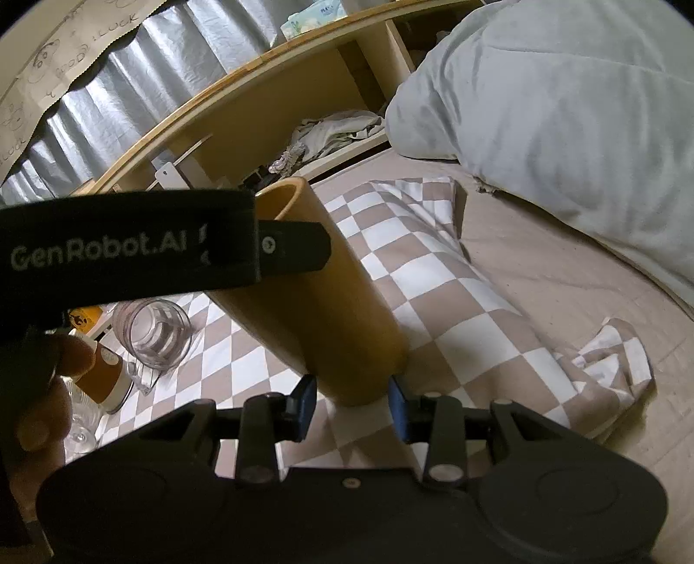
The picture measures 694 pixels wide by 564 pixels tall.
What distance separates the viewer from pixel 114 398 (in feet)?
1.04

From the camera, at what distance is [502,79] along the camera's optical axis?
0.28 metres

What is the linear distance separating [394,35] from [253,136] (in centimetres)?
46.7

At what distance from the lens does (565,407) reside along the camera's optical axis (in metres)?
0.14

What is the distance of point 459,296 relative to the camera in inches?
8.29

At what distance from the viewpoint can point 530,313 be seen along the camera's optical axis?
0.27 meters

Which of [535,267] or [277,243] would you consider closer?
[277,243]

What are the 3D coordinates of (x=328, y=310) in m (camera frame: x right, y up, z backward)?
(-0.010, -0.004, -0.130)

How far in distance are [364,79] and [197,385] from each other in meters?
0.88

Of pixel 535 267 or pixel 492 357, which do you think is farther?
pixel 535 267

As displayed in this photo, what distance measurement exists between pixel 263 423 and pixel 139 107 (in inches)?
42.26

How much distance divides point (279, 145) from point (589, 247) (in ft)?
2.64

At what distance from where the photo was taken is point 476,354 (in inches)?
6.94

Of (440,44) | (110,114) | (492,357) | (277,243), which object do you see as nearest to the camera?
(277,243)

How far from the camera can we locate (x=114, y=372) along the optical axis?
0.32 metres

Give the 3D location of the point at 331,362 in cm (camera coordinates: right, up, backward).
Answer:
(-1.0, -2.7, -14.2)

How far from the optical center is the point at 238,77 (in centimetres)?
50.1
